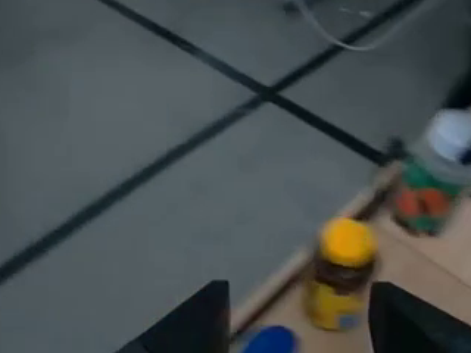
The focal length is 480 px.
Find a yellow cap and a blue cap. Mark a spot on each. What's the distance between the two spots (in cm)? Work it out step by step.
Yellow cap: pixel (346, 243), depth ≈ 45.7 cm
Blue cap: pixel (268, 352), depth ≈ 43.3 cm
Gap in the image plane ≈ 12.3 cm
Depth gap = 45.7 - 43.3 = 2.4 cm
Straight-line distance = √(gap in the image plane² + depth gap²) = √(12.3² + 2.4²) = 12.5 cm
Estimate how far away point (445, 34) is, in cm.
257.6
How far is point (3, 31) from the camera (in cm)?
254.5
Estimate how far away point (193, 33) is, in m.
2.544
